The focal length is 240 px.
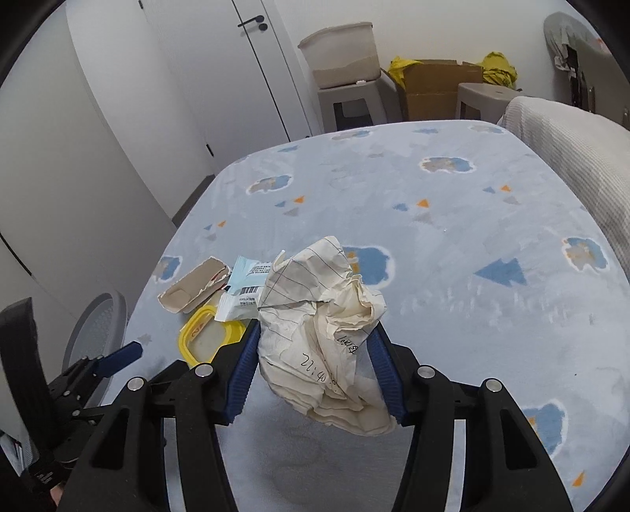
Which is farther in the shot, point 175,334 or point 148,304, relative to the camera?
point 148,304

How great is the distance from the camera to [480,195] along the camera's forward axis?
0.796 ft

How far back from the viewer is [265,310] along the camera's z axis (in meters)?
0.107

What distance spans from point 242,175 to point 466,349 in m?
0.489

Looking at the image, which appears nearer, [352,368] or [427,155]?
[352,368]

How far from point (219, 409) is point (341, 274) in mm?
75

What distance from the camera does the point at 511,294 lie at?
159mm

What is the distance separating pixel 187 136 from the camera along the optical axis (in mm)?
1435

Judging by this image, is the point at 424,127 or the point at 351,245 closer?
the point at 351,245

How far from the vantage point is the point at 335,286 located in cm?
10.7

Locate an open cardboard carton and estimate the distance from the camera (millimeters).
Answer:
(437, 87), 728 millimeters

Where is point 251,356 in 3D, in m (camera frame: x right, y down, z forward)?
(-0.027, 0.039, 0.094)

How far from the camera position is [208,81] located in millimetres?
1117

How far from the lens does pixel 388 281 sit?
0.210 metres

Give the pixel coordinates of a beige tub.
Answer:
(343, 54)

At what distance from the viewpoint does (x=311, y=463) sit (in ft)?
0.417

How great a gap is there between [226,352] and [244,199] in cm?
34.9

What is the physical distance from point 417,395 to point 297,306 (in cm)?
6.2

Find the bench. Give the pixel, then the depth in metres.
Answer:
[453,221], 0.230 metres

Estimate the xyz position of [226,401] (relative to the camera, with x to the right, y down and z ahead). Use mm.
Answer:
(-28, 43, 64)
